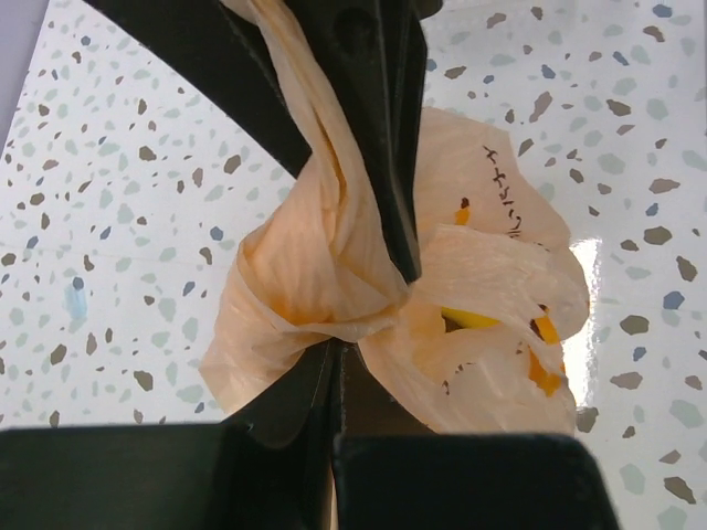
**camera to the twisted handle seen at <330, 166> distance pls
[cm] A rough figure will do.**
I'd estimate 10 centimetres.

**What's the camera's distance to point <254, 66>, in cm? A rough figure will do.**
Estimated at 9 centimetres.

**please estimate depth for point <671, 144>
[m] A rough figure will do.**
Depth: 0.33 metres.

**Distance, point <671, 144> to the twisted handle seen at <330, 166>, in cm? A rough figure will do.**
Roughly 35 centimetres.

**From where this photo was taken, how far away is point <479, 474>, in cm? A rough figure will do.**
3 centimetres.

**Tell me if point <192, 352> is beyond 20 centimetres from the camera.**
Yes

